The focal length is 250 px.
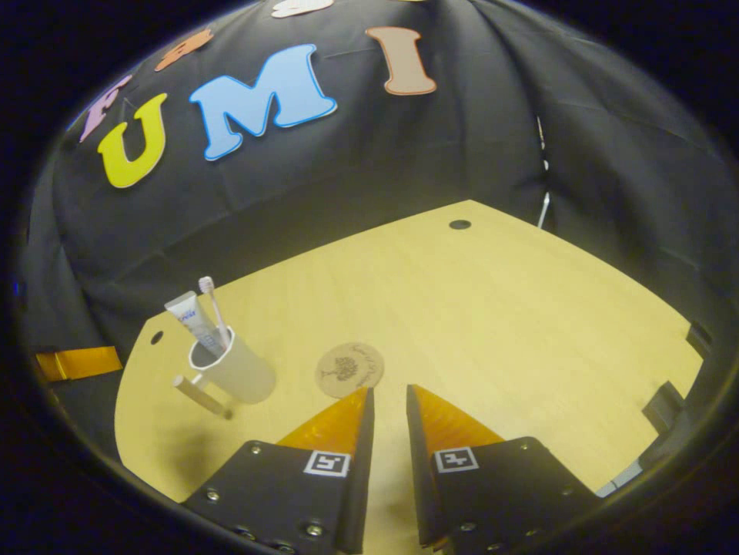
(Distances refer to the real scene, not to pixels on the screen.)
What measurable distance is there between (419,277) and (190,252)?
615 mm

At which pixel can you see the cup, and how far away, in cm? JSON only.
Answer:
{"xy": [235, 371], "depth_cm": 24.2}

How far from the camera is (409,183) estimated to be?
2.043 feet

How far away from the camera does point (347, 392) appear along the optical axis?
0.268 meters

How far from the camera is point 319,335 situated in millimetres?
374

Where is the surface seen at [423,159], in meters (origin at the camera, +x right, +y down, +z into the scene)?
(0.141, -0.362, 0.590)

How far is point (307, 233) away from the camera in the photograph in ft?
2.072

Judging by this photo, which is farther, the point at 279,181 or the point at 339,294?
the point at 279,181

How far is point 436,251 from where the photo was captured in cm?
49.5

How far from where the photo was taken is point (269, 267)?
65.3 cm

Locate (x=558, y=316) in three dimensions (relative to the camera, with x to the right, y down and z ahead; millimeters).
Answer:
(264, 61, 270)

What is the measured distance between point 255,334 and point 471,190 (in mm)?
724

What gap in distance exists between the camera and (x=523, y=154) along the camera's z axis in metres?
0.547

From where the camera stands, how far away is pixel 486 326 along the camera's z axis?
305mm

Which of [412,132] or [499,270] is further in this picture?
[412,132]

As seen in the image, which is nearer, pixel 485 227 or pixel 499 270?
pixel 499 270

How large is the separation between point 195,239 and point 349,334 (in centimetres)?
52.8

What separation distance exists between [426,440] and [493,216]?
0.642m
